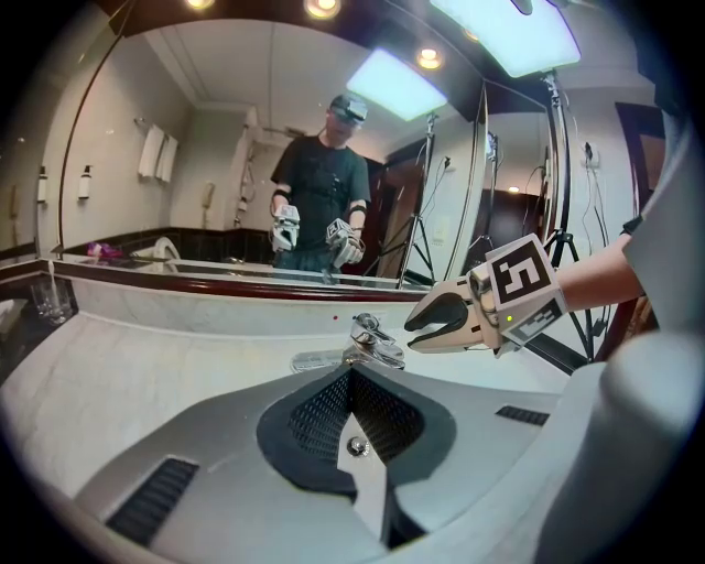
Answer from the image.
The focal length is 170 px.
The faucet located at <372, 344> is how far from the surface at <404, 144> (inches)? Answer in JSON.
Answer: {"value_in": 74.7}
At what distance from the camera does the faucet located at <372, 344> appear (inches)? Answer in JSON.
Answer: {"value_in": 11.8}
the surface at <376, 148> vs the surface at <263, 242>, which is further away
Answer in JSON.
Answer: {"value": "surface at <263, 242>"}
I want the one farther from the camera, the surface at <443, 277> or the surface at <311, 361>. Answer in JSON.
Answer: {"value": "surface at <443, 277>"}
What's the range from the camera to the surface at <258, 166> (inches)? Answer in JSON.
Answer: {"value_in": 63.0}
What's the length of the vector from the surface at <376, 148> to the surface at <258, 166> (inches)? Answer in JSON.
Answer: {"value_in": 54.3}
